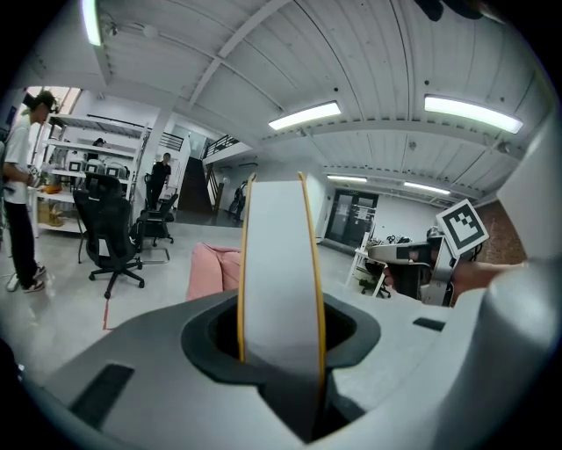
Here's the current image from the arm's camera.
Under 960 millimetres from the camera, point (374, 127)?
Nope
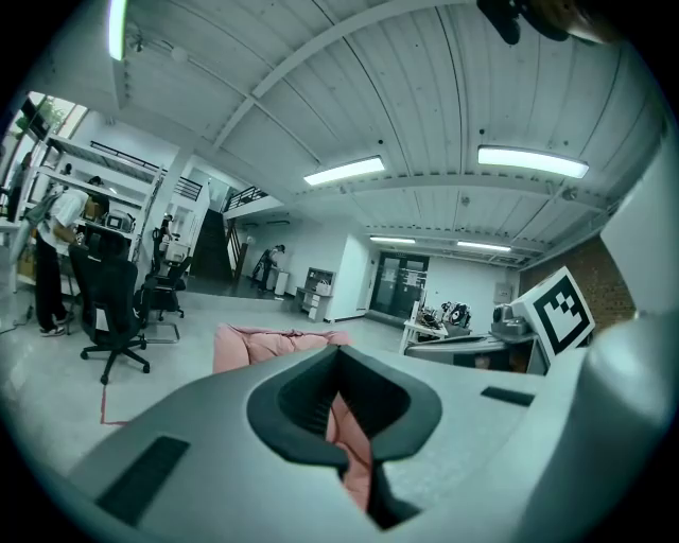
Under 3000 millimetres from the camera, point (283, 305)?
Nope
